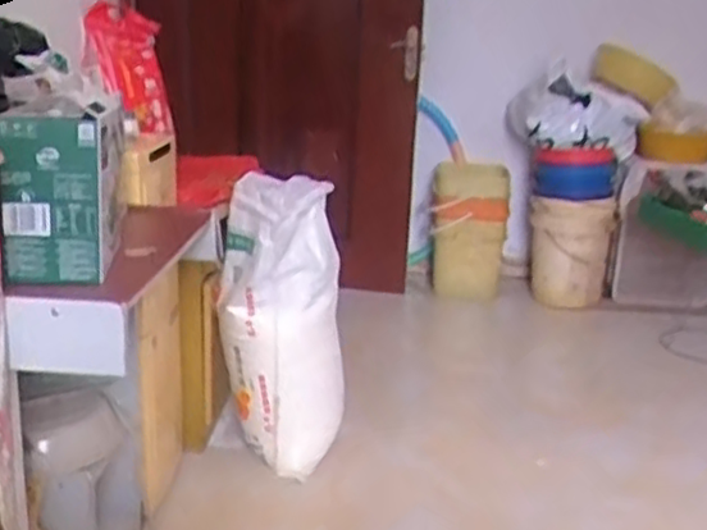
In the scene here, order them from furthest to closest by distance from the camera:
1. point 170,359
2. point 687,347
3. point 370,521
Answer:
point 687,347, point 370,521, point 170,359

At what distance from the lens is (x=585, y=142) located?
2.498 meters

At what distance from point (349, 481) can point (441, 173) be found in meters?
1.211

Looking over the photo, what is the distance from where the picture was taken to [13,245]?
3.479 ft

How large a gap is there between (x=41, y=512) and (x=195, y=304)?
24.06 inches

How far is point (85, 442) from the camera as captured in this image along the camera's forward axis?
4.891 ft

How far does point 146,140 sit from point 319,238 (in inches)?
20.09

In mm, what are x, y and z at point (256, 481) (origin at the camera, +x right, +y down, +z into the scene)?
(-227, 509, 1917)

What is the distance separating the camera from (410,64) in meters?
2.542

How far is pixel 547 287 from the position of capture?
9.120ft

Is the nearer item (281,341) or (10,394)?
(10,394)

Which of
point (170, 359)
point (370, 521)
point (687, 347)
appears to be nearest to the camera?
point (170, 359)

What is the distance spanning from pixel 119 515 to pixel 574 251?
1.669 m

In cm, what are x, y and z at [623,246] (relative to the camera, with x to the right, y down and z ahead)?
(85.7, -5.9, 260.9)

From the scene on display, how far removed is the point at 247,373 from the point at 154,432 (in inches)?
10.43

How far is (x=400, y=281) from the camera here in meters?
2.846

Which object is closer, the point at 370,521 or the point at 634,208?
the point at 370,521

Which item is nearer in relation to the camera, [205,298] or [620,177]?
[205,298]

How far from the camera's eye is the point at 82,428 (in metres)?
1.485

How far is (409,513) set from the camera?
191.9cm

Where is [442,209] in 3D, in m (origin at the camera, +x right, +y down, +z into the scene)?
(0.294, -0.184, 2.707)

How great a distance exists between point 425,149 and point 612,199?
62.1 centimetres

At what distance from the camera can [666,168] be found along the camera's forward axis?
2281 mm
